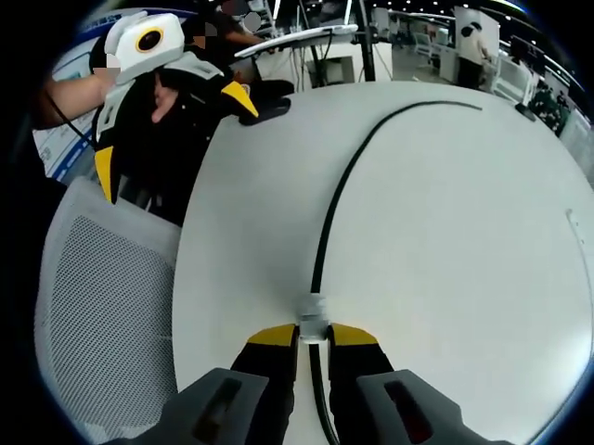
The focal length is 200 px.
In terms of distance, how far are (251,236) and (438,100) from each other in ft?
1.417

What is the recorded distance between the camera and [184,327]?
0.458 ft

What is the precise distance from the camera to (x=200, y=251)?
18.0cm

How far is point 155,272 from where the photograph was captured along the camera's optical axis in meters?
0.193

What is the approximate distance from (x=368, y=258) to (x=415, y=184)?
0.096 m

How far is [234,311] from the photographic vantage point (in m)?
0.142

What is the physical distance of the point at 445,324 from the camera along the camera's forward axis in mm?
103

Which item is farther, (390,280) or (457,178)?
(457,178)

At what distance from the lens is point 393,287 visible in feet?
0.419

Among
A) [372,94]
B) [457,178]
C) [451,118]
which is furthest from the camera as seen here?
[372,94]

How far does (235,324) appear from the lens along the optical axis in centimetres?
13.6

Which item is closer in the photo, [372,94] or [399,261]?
[399,261]

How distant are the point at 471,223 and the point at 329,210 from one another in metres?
0.138

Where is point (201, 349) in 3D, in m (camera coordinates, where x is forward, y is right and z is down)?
(0.127, -0.089, 0.101)

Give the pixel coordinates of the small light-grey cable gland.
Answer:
(312,313)

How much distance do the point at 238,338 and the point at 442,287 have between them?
0.525 ft

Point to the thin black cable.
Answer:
(321,249)

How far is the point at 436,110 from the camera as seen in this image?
246 mm

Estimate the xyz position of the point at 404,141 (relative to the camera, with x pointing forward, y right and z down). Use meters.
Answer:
(0.209, 0.124, -0.113)
